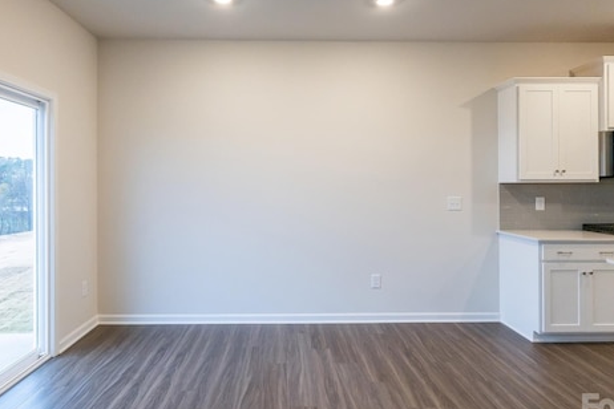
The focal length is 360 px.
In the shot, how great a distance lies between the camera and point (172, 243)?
11.5 feet

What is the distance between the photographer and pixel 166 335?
3.26 metres

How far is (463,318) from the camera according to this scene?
3687mm

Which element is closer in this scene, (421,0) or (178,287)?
(421,0)

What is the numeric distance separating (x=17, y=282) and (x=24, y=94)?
53.9 inches

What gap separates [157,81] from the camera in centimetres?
342

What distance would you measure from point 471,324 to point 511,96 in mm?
2215

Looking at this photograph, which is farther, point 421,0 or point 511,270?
point 511,270

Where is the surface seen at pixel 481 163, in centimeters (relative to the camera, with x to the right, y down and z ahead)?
(174, -41, 365)

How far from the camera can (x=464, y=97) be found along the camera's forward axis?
3.61 meters

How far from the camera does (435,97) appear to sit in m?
3.60

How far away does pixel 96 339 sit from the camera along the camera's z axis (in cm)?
317

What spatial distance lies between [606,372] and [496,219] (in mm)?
1437

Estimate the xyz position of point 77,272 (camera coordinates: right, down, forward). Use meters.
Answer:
(-2.03, 0.60, 3.15)

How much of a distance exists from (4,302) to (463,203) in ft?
12.8

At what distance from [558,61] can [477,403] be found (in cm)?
328

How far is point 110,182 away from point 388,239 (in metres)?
2.79

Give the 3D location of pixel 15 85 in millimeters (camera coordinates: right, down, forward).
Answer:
(-1984, -811, 2342)

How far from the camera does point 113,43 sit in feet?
11.1

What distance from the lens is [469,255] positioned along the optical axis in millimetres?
3675
